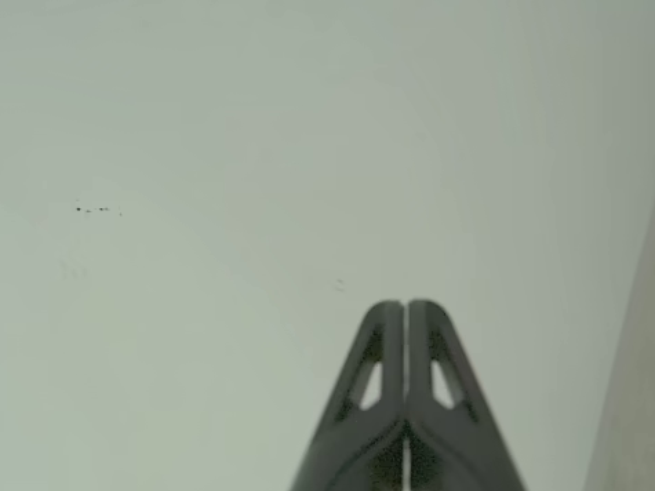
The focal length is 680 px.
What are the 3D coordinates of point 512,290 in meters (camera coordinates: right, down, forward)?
(0.200, 0.047, 0.711)

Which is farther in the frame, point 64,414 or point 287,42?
point 64,414

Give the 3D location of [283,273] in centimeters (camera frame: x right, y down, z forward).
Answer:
(-4.7, 3.0, 73.6)

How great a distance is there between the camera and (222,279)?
750 mm

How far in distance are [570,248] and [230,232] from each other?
0.35 meters

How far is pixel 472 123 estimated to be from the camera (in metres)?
0.61

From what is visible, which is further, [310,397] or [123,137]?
[310,397]

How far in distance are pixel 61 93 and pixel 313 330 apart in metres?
0.35

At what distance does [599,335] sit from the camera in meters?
0.73

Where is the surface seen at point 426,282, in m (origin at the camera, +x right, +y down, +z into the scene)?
(0.107, 0.038, 0.715)

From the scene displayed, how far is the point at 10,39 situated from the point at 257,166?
0.24m

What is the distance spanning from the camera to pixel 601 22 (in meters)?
0.55

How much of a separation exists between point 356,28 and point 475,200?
19.9 centimetres

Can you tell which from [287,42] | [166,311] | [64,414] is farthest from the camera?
[64,414]

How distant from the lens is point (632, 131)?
597 mm

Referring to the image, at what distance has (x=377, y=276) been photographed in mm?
723

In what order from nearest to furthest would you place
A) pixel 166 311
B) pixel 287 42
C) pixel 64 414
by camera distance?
1. pixel 287 42
2. pixel 166 311
3. pixel 64 414

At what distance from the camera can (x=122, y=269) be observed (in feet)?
2.49

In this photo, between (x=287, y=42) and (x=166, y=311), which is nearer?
(x=287, y=42)

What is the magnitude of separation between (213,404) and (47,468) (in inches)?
11.13

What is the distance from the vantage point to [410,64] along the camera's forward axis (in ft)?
1.95

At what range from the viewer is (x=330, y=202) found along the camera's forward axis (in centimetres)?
68.1

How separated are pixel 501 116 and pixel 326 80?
0.16 meters
